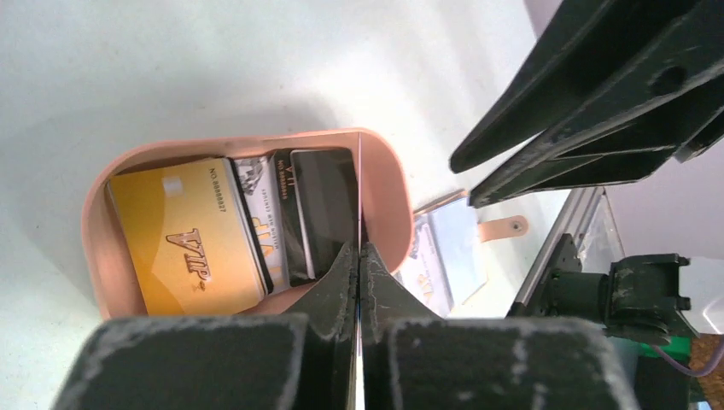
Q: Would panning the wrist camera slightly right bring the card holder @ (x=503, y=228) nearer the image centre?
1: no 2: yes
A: 2
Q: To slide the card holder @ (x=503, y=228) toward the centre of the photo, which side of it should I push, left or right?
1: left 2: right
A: 2
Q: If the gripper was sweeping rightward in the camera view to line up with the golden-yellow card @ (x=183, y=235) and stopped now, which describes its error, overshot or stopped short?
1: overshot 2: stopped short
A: 1
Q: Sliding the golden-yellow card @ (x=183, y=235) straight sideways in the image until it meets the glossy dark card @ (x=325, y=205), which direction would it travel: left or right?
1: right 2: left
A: 1
